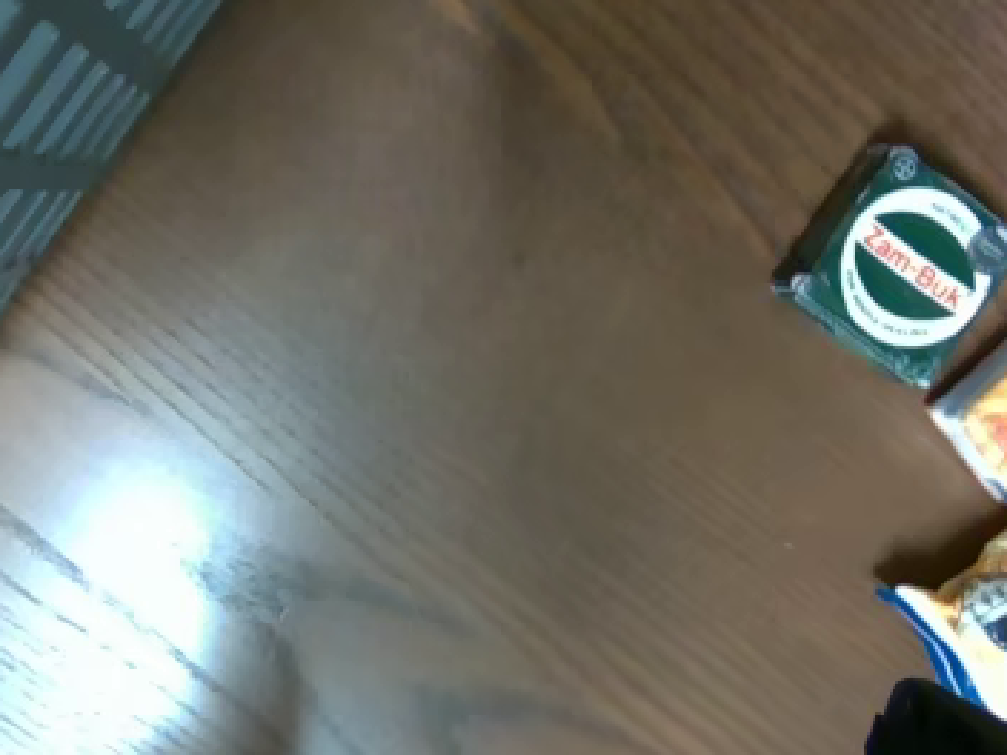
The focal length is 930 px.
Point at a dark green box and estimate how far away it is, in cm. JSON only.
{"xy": [896, 267], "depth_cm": 32.7}
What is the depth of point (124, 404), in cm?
34.6
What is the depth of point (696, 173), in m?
0.34
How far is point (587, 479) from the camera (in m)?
0.36
